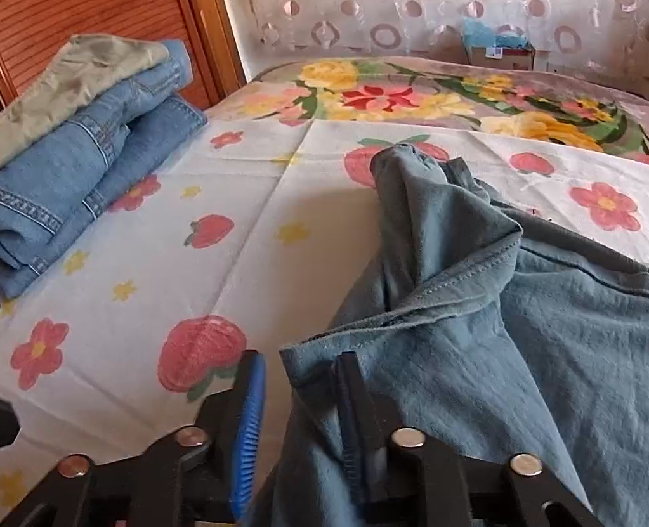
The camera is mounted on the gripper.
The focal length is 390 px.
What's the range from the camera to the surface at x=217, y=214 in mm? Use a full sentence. Seen from the camera, the surface at x=217, y=214 lies at a depth of 225mm.
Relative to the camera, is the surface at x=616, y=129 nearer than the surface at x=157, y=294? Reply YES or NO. NO.
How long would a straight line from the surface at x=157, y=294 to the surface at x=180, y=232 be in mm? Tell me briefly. Straight-line distance, the surface at x=157, y=294 to the surface at x=180, y=232: 48mm.
